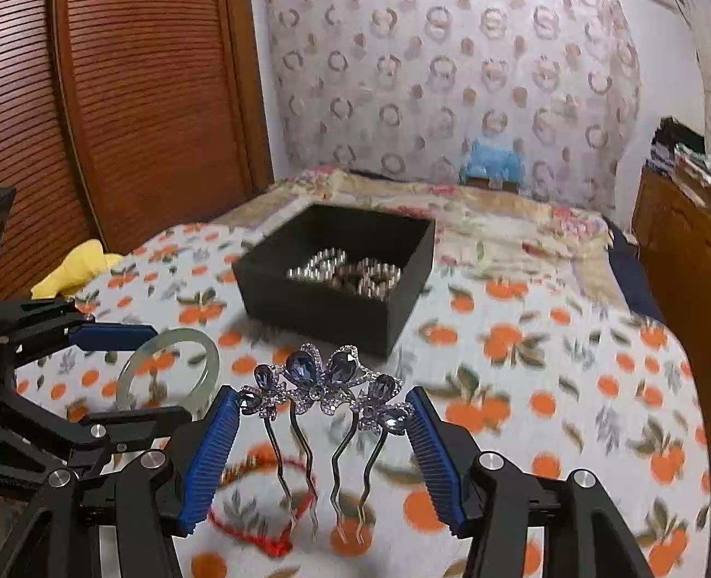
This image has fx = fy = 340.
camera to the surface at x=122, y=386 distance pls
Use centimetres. 16.2 cm.
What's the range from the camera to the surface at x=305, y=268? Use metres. 0.330 m.
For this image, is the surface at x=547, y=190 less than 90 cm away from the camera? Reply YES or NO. NO.
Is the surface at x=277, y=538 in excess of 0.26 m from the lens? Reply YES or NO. NO.
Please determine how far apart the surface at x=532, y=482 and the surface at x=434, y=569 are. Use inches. 3.9 in.
